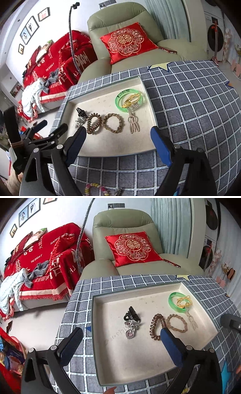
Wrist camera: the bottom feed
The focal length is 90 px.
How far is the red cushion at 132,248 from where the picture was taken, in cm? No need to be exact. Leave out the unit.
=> 67
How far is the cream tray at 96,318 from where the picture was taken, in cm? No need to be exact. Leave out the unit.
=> 22
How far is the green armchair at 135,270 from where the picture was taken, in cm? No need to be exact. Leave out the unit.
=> 60
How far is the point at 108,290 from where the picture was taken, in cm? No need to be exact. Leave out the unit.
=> 31
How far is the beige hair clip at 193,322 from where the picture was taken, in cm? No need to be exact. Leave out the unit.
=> 19
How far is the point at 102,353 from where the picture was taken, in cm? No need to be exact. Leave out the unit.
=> 16
